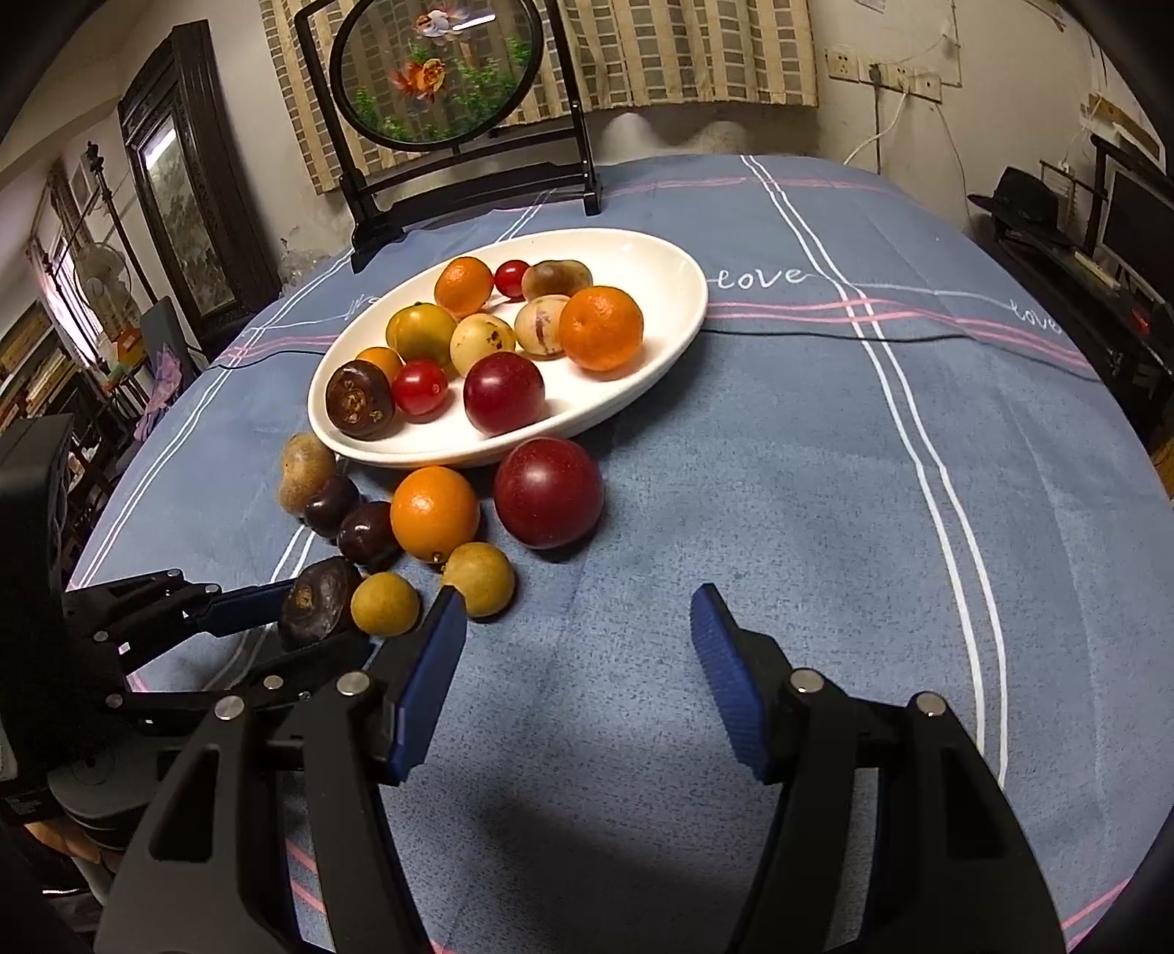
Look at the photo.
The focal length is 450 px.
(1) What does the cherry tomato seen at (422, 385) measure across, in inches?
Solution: 1.2 inches.
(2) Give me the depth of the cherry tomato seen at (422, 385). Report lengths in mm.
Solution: 228 millimeters.
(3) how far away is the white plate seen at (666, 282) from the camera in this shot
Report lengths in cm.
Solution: 26.7 centimeters.
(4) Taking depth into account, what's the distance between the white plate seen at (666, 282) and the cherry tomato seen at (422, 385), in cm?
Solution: 16.4 centimeters.
